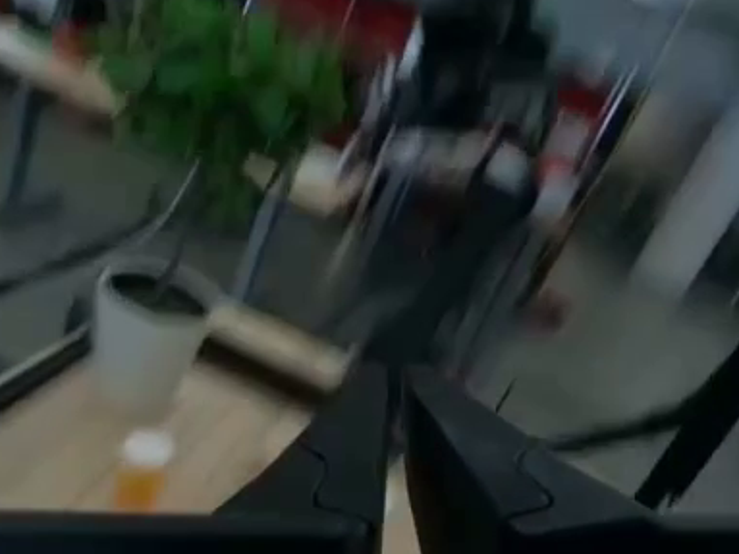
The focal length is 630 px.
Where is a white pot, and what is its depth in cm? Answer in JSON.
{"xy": [145, 340], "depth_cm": 66.8}
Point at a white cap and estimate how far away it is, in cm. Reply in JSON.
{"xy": [151, 444], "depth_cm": 57.9}
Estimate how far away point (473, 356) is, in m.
2.859
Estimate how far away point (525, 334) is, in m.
4.003
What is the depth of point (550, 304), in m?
4.378
